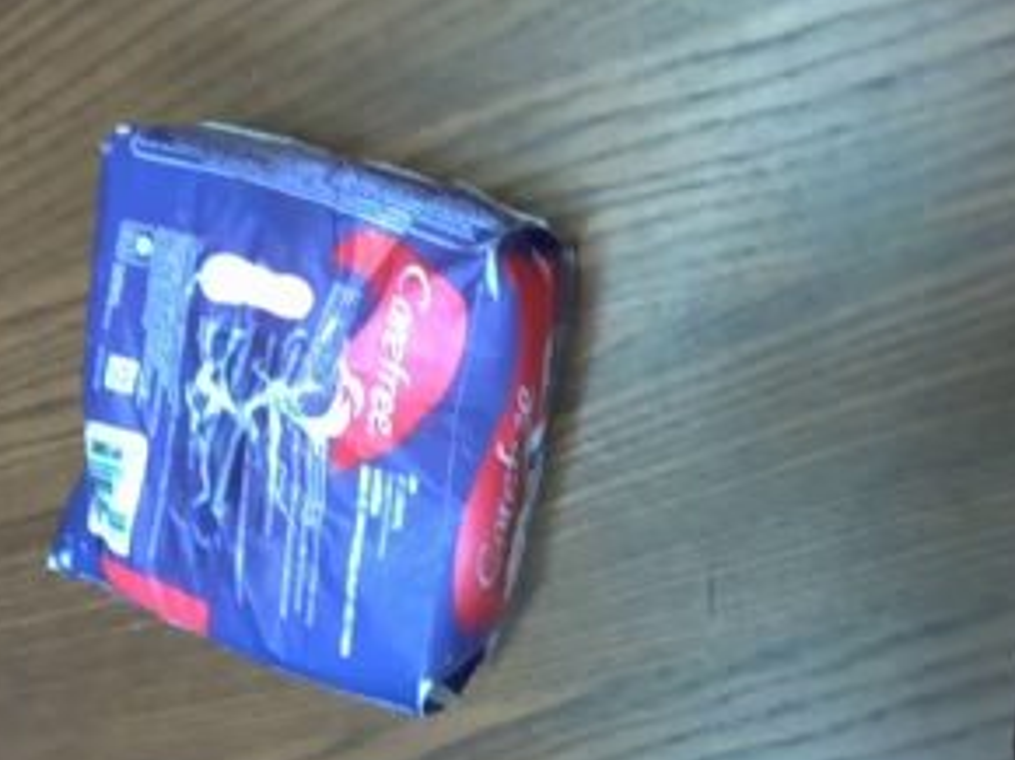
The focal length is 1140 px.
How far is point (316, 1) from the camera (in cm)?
33.4
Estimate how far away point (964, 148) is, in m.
0.279
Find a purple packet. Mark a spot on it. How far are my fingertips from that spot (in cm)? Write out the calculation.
Where the fingertips would meet: at (463, 672), depth ≈ 9.5 cm
Purple packet: at (330, 295), depth ≈ 27.0 cm
Forward = object depth - fingertip depth = 27.0 - 9.5 = 17.5 cm
Right of the fingertips ≈ -3.2 cm
Down from the fingertips ≈ -2.5 cm
Straight-line distance = √(forward² + right² + down²) = √(17.5² + (-3.2)² + (-2.5)²) = 18.0 cm
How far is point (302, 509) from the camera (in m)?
0.275
